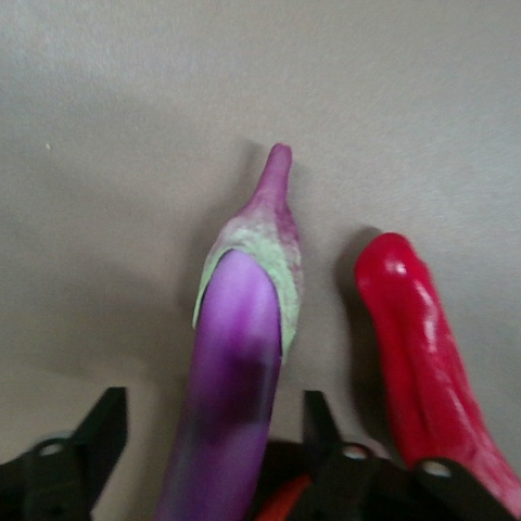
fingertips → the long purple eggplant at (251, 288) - 60 mm.
